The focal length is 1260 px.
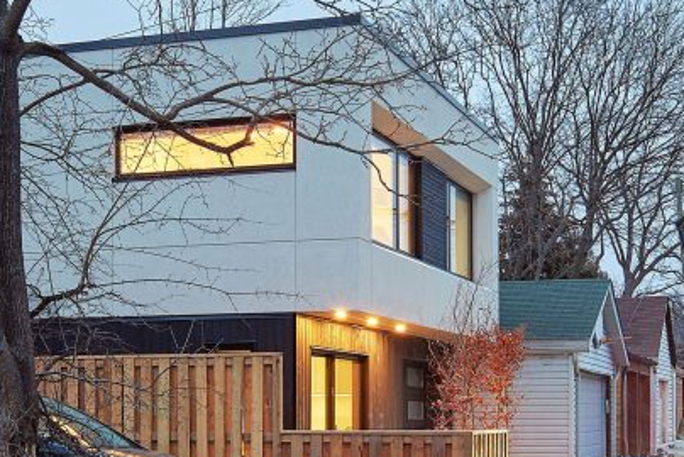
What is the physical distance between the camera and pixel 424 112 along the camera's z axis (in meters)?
17.9

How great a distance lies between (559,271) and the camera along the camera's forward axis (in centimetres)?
4306

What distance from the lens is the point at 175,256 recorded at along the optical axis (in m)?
16.2

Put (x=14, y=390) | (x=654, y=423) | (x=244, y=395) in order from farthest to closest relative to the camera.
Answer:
(x=654, y=423)
(x=244, y=395)
(x=14, y=390)

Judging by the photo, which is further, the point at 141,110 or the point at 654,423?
the point at 654,423

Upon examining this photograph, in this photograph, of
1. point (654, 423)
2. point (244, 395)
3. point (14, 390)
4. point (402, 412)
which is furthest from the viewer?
point (654, 423)

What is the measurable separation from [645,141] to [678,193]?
7.67m

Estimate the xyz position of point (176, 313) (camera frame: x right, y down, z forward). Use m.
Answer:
(-2.10, 1.09, 16.05)

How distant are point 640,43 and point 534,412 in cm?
2142

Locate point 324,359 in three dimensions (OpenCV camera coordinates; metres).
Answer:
(-0.25, 1.83, 17.54)

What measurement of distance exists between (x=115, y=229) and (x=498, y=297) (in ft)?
49.6

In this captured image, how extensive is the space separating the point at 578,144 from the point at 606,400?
613 inches

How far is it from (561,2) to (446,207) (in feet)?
73.1

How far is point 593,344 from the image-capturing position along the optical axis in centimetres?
2487

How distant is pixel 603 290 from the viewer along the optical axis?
25724mm

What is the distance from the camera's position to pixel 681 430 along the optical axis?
46390 millimetres

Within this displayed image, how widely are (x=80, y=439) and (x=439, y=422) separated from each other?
11142 mm

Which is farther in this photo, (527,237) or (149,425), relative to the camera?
(527,237)

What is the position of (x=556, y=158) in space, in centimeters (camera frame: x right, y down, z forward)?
(723, -237, 4247)

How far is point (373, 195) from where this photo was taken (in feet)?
54.8

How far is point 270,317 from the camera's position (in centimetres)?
1587

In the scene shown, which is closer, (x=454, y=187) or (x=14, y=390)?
(x=14, y=390)

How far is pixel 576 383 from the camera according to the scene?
23932mm
